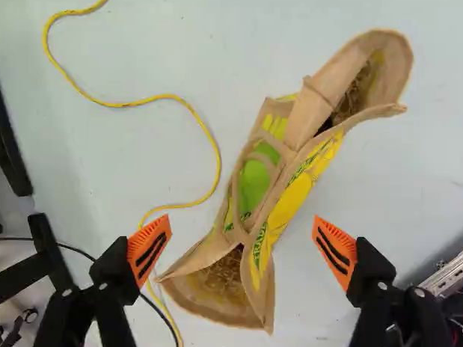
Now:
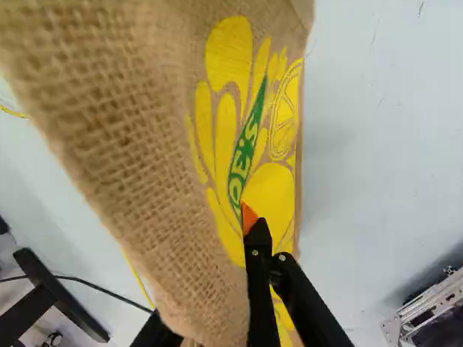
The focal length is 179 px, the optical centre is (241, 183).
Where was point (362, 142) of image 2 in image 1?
[350, 169]
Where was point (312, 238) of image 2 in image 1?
[303, 241]
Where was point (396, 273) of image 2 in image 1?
hidden
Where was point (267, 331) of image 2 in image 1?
on the gripper
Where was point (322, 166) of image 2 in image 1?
[319, 182]
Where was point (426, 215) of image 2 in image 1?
[393, 235]
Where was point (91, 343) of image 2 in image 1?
hidden
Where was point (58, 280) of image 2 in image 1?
[61, 250]
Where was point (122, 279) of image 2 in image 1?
hidden
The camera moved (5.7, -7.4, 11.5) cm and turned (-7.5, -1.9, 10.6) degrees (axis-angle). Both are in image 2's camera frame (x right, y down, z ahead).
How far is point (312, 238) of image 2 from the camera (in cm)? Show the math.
In image 1: (303, 241)
Lens distortion: small
Corrected for the turn = (303, 241) rotated by (7.5, 1.9, -10.6) degrees = (315, 204)
Disparity in y = 204 - 238 = -34 px
Pixels from centre = 204 - 183 = 21 px
Depth = (focal length * move down - pixels from centre * move ahead) / disparity = (179 * (-7.4) - 21 * 11.5) / (-34) = (-1324.6 - 241.5) / (-34) = -1566.1 / (-34) = 46.1 cm
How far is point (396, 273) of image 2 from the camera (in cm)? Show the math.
In image 1: hidden, so can't triangulate
Depth by eye ~ 47.9 cm
